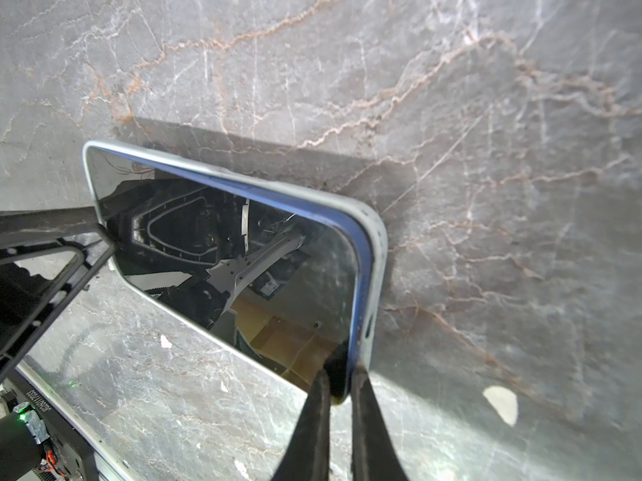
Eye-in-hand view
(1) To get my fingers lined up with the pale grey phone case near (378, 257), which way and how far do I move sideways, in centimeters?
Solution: right: 1.4
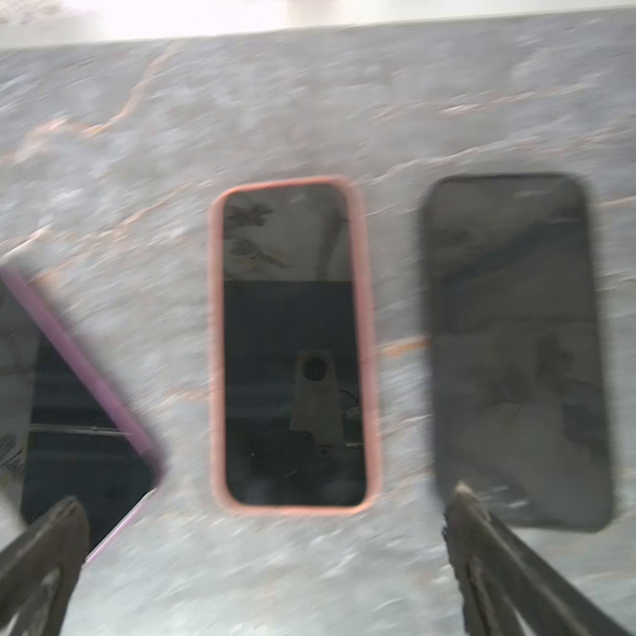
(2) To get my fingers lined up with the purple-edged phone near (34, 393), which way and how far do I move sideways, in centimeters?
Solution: left: 11.7
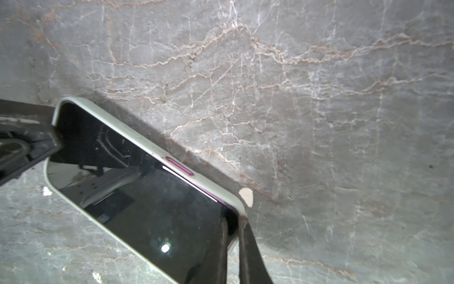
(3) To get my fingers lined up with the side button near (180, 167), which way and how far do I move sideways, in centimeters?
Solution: left: 3.2
